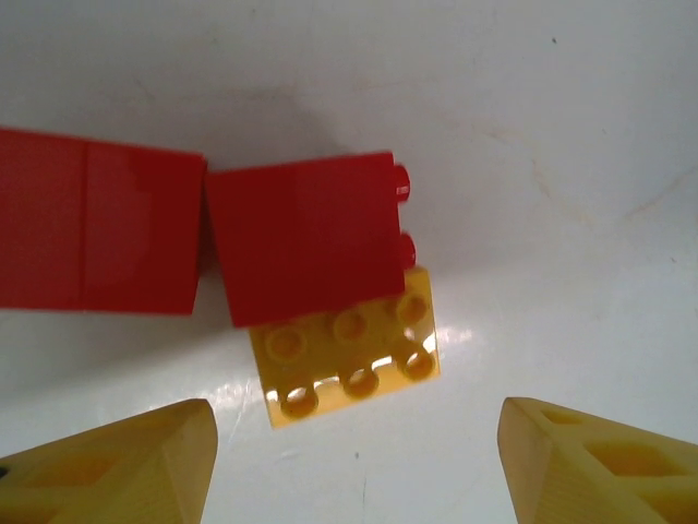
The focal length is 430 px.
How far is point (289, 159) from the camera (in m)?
0.114
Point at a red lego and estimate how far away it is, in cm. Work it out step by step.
Pixel: (311, 242)
Endpoints: (218, 251), (398, 226)
Apparent size = sqrt((398 - 218)^2 + (251 - 226)^2) = 182 px
Physical size: about 3.8 cm
Depth = focal length * physical size / apparent size = 430 * 3.8 / 182 = 9.0 cm
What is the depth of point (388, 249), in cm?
9.4
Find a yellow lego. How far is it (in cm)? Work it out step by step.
Pixel: (323, 362)
Endpoints: (261, 377), (433, 319)
Apparent size = sqrt((433 - 261)^2 + (377 - 319)^2) = 182 px
Physical size: about 4.7 cm
Depth = focal length * physical size / apparent size = 430 * 4.7 / 182 = 11.1 cm
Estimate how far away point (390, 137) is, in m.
0.121
